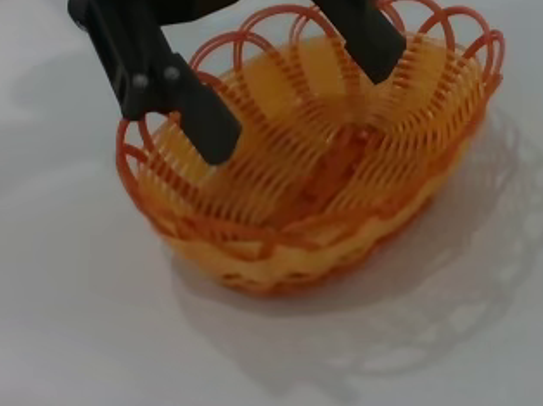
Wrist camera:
How far apart, point to point, are the surface at (358,173) and the basket located at (436,104)? 0.042 m
For this image, determine the depth of the basket located at (436,104). 0.416 m
Depth comparison between the surface at (102,196) and the surface at (33,353): which is farther? the surface at (102,196)
I want to know how far the surface at (466,99) is from the surface at (2,317). 0.190 m
